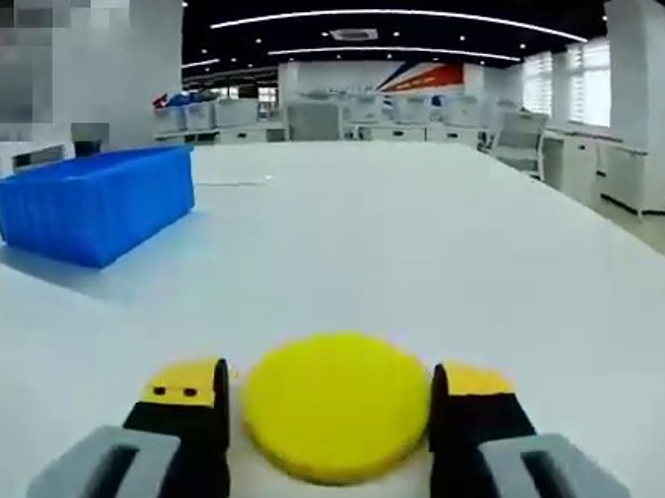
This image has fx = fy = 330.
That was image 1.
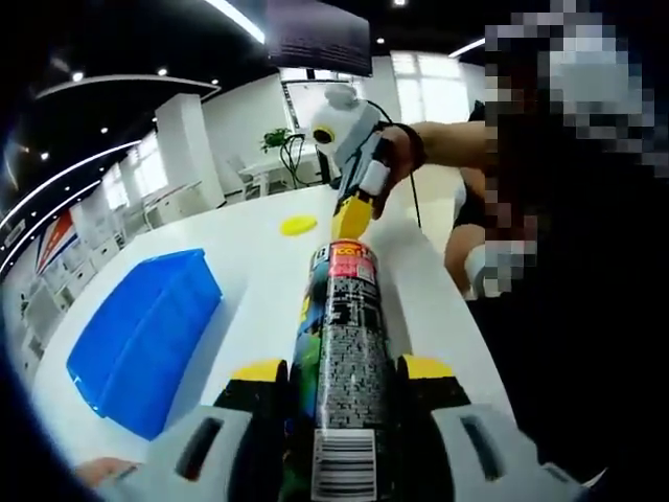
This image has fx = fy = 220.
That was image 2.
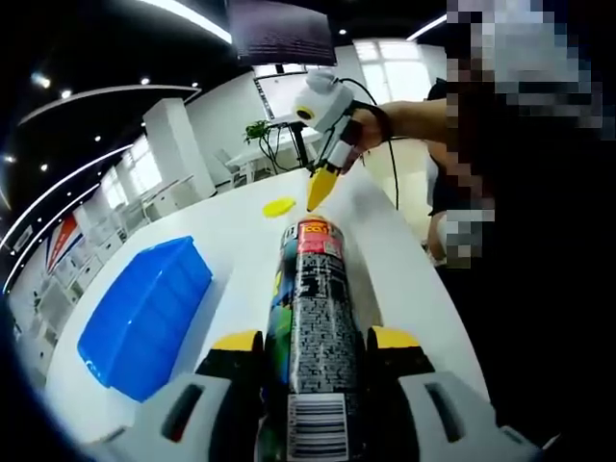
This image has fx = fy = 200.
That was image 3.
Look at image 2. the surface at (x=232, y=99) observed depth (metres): 3.437
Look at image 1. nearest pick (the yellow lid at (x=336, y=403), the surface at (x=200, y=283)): yellow lid at (x=336, y=403)
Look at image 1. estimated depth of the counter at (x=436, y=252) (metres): 0.239
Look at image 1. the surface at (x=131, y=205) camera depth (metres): 0.239
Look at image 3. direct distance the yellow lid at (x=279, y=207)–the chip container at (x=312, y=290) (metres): 0.326
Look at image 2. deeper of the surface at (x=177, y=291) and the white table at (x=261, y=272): white table at (x=261, y=272)
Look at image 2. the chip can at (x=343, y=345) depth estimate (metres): 0.100
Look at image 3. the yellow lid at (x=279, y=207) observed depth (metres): 0.420
